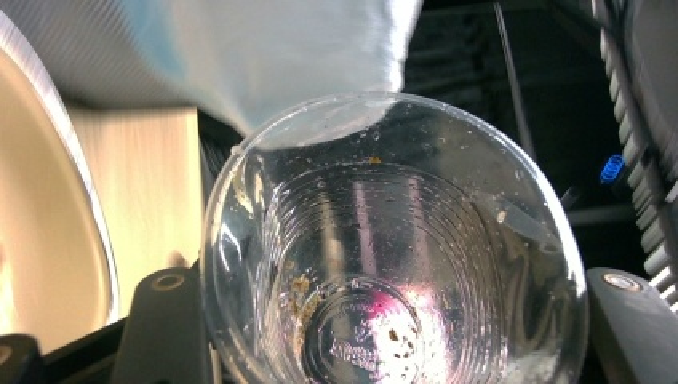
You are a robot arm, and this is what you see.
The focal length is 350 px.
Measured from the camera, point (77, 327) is 5.3 inches away.
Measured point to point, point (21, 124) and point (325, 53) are 5.8 inches apart.
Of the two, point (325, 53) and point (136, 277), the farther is point (136, 277).
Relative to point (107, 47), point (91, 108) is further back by 2.4 inches.
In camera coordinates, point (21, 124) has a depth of 4.8 inches.
